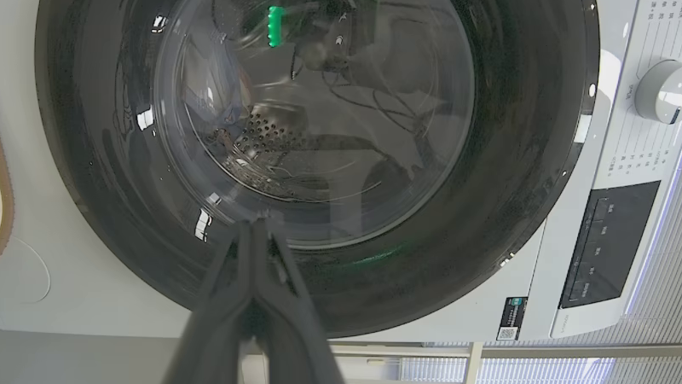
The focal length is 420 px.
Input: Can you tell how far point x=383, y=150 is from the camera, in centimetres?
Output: The camera is 40.2 centimetres from point x=383, y=150.
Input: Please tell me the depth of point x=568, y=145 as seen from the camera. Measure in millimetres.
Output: Close to 357 millimetres.
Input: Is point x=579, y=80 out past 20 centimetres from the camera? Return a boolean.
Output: True
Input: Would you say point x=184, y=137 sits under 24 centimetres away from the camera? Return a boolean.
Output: False
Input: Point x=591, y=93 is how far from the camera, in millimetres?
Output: Point x=591, y=93 sits about 344 millimetres away.
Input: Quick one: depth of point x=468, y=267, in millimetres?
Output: 406 millimetres.
